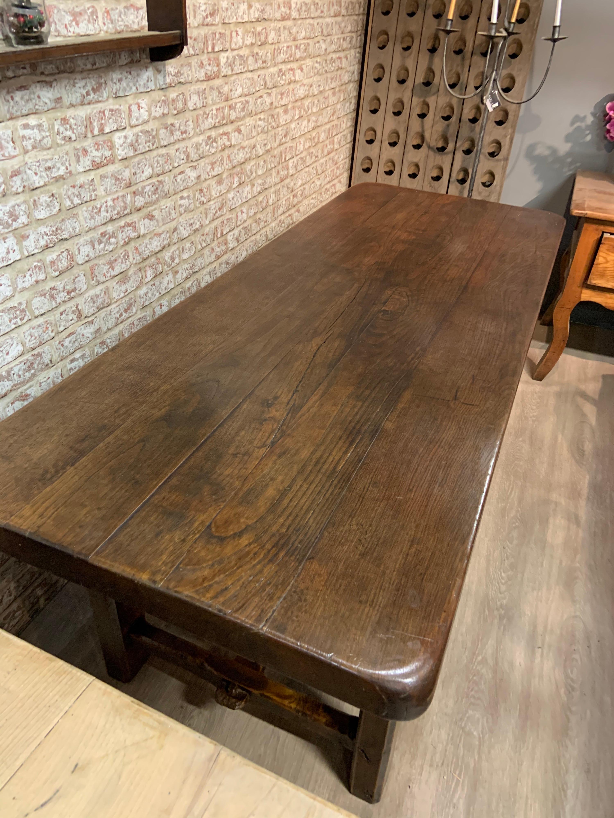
Euclidean distance the brick at (50, 235) to the table leg at (569, 296) (metres): 2.0
farther from camera (the brick at (50, 235) vs the metal candelabra at (494, 77)): metal candelabra
the table leg at (569, 296) z distance from camera (metres): 3.2
further back: the point at (322, 375) or the point at (155, 518): point at (322, 375)
3D distance between the point at (155, 518) and the metal candelabra at (494, 77) (metres): 2.8
the point at (322, 375) → the point at (21, 137) length (metres): 0.9
